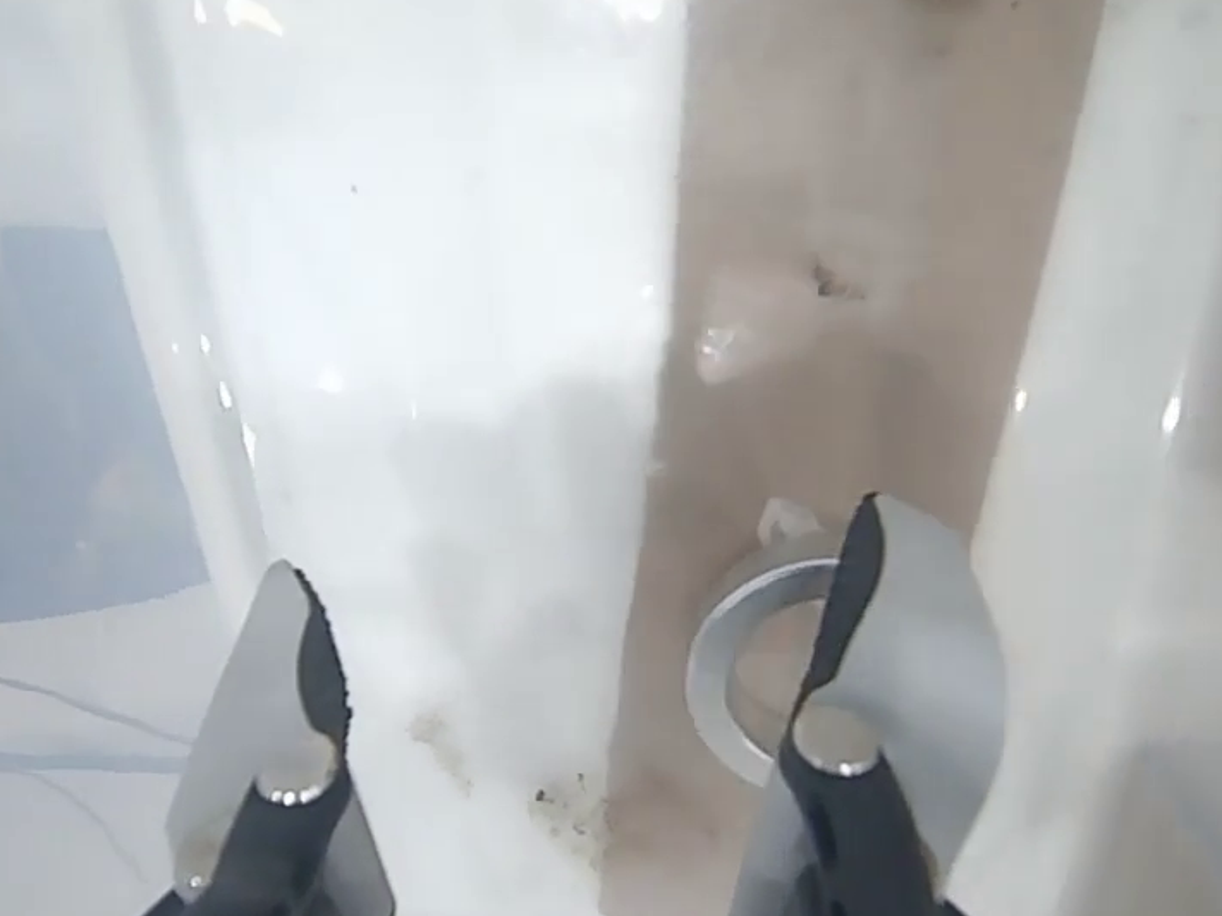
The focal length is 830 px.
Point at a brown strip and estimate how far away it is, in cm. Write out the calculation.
Pixel: (880, 219)
Edge pixels: (665, 335), (1018, 368)
Apparent size = sqrt((1018 - 665)^2 + (368 - 335)^2) = 355 px
Actual size: about 5.7 cm
Depth = focal length * actual size / apparent size = 830 * 5.7 / 355 = 13.3 cm
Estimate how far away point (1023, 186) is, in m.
0.121
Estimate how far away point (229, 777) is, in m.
0.089
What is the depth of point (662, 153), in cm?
12.8
